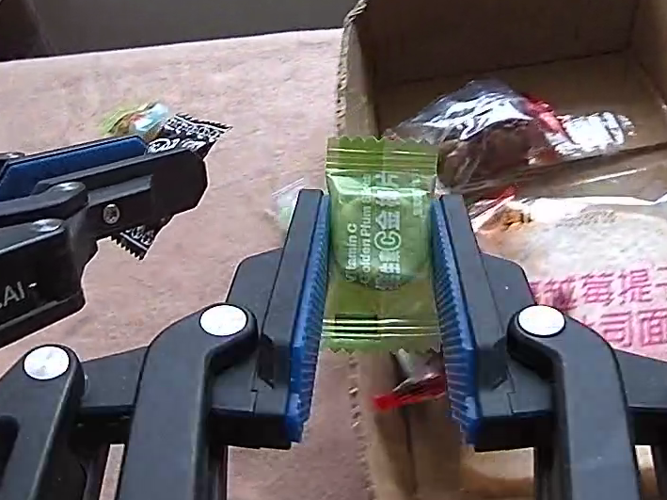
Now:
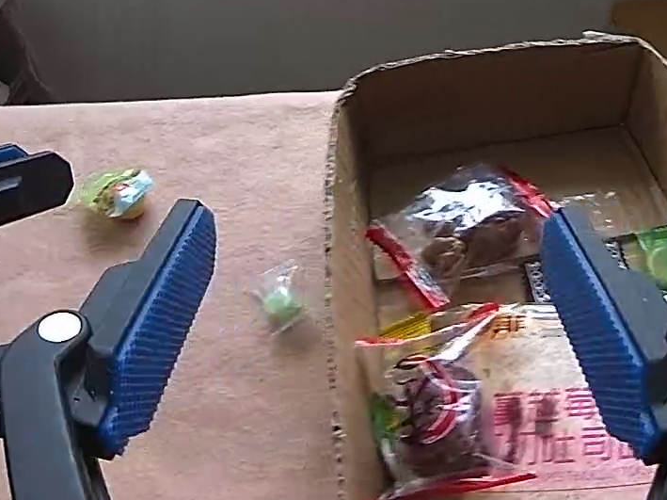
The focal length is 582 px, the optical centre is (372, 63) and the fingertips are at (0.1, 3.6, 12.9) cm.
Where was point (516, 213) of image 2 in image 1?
[525, 121]
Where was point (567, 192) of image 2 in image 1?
[574, 109]
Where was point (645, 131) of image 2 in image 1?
[650, 52]
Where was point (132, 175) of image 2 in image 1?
[146, 108]
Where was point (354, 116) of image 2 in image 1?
[363, 35]
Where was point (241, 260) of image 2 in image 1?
[253, 182]
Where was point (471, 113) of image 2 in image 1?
[478, 37]
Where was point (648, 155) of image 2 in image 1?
[654, 76]
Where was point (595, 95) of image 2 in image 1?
[598, 18]
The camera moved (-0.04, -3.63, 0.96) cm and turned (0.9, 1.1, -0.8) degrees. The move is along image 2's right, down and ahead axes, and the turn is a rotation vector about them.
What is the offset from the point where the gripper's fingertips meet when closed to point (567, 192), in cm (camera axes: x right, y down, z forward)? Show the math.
Match in image 1: (574, 109)
Lens distortion: too large to triangulate
Depth by eye ≈ 28.6 cm
Right of the camera ≈ 10.2 cm
Down from the camera ≈ 6.7 cm
Offset = (right, down, depth) - fingertips = (10.2, 6.7, 28.6) - (0.1, 3.6, 12.9) = (10.1, 3.1, 15.7) cm
Would the fingertips close on that exact spot? no
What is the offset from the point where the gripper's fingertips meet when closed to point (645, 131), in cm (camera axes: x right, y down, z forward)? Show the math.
Match in image 1: (650, 52)
Lens distortion: too large to triangulate
Depth by eye ≈ 28.9 cm
Right of the camera ≈ 14.8 cm
Down from the camera ≈ 3.7 cm
Offset = (right, down, depth) - fingertips = (14.8, 3.7, 28.9) - (0.1, 3.6, 12.9) = (14.7, 0.1, 16.0) cm
Would the fingertips close on that exact spot? no
